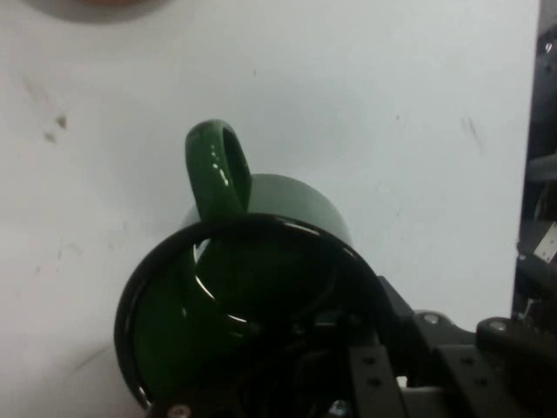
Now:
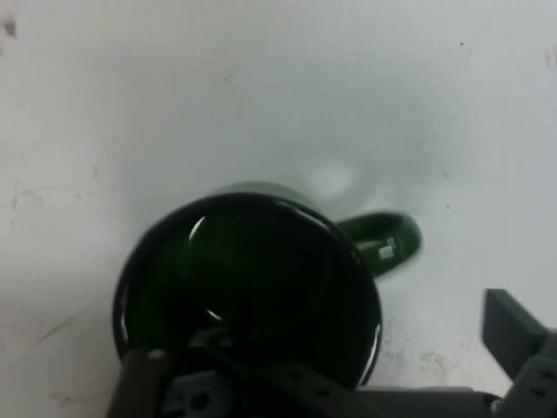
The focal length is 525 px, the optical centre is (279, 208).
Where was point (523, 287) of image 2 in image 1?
[468, 302]
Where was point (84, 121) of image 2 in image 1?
[117, 187]
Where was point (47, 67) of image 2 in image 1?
[89, 148]
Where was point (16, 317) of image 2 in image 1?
[58, 350]
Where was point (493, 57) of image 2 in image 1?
[422, 124]
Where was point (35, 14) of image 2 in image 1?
[81, 110]
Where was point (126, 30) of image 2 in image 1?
[149, 119]
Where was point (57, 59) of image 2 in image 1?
[96, 142]
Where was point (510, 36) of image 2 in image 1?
[432, 109]
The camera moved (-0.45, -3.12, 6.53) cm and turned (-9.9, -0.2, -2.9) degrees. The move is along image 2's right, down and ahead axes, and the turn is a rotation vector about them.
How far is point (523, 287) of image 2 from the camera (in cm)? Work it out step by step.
Match in image 1: (468, 302)
Lens distortion: small
Corrected for the turn = (468, 302) rotated by (9.9, 0.2, 2.9) degrees = (464, 220)
Disparity in y = 220 − 287 = -67 px
Pixels from centre = 220 − 208 = 12 px
Depth = (focal length × move down − pixels from centre × move ahead) ÷ disparity = (525 × (-3.12) − 12 × 6.53) ÷ (-67) = (-1638 − 78.36) ÷ (-67) = -1716.36 ÷ (-67) = 25.6 cm
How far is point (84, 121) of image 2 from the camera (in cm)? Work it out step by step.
Match in image 1: (117, 187)
Lens distortion: small
Corrected for the turn = (117, 187) rotated by (9.9, 0.2, 2.9) degrees = (119, 86)
Disparity in x = 119 − 84 = 35 px
Pixels from centre = 119 − 279 = -160 px
Depth = (focal length × move right − pixels from centre × move ahead) ÷ disparity = (525 × (-0.45) − (-160) × 6.53) ÷ 35 = (-236.25 − (-1044.8)) ÷ 35 = 808.55 ÷ 35 = 23.1 cm
